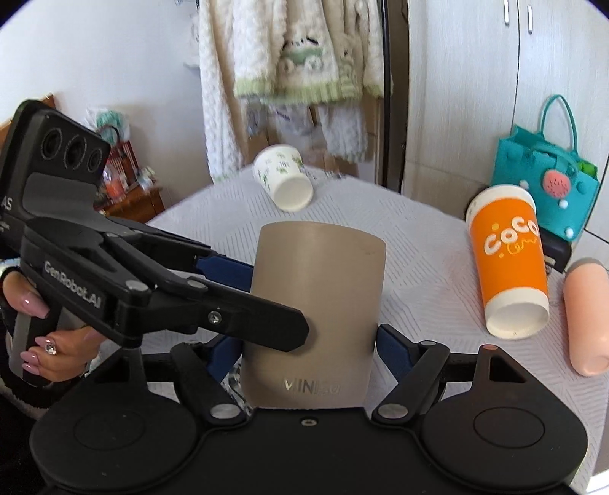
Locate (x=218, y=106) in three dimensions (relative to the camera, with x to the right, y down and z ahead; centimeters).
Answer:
(-28.9, -51.8, 78.3)

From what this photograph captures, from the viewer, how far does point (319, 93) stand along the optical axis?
0.64 meters

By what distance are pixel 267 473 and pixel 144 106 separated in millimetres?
1459

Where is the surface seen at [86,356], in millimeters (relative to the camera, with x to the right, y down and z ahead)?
(-135, 55, 127)

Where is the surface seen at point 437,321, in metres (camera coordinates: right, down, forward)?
(0.112, 0.048, 0.223)

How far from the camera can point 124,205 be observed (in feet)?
2.83

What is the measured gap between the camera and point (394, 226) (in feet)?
1.07

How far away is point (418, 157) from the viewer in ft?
2.87

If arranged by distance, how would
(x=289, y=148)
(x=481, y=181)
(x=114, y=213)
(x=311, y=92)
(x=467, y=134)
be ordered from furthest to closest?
(x=114, y=213) → (x=481, y=181) → (x=467, y=134) → (x=311, y=92) → (x=289, y=148)

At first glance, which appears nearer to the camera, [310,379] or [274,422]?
[274,422]

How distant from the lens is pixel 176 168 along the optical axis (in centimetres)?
129.6

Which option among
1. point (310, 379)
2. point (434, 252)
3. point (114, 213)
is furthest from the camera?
point (114, 213)

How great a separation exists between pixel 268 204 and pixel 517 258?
1.012 ft

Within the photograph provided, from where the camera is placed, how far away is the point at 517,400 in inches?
1.91

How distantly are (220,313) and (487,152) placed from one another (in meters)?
0.93

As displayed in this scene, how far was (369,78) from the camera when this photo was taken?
738 mm

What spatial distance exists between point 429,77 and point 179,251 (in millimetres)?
894

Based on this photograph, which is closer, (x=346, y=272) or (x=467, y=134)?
(x=346, y=272)

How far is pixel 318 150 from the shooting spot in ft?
3.63

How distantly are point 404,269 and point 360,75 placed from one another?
2.536ft

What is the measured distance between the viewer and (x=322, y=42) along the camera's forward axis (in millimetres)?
556

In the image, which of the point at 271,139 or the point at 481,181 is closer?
the point at 481,181

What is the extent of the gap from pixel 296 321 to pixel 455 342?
0.17 meters
